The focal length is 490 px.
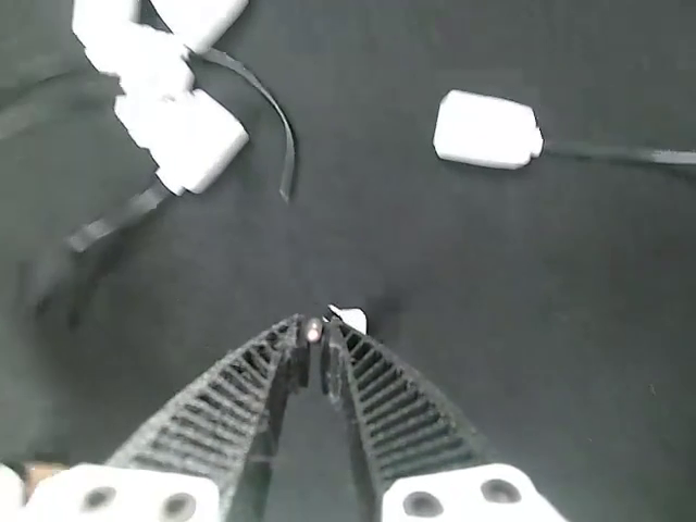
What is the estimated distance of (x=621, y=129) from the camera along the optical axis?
0.277 m

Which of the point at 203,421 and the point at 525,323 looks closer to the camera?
the point at 203,421

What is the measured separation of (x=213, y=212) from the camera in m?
0.303

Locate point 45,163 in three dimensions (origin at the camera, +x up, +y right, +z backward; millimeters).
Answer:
(57, -189, -316)

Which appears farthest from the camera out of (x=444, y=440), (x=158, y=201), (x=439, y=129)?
(x=158, y=201)

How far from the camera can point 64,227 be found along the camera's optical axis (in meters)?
0.314

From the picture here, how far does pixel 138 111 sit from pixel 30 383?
0.186 metres

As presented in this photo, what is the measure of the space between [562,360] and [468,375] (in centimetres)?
5.3

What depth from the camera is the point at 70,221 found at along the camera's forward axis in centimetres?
31.3

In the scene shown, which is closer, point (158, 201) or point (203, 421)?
point (203, 421)

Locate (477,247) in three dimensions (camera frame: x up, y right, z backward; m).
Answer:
(0.004, 0.078, -0.285)

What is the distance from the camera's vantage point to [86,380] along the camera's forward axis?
31.2 cm

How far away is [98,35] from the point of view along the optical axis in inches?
11.37

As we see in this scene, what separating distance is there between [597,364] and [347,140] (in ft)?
0.626

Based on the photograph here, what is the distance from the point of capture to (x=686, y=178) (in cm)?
27.2

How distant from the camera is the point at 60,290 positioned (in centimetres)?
31.4

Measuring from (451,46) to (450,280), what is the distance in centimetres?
13.6

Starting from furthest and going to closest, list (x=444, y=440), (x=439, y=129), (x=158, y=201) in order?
(x=158, y=201)
(x=439, y=129)
(x=444, y=440)

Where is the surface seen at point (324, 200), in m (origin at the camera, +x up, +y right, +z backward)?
(0.032, -0.010, -0.295)

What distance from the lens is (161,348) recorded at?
1.005 feet

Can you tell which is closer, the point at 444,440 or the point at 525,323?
the point at 444,440

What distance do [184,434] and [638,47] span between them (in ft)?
1.010

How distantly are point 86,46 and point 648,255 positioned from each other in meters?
0.352
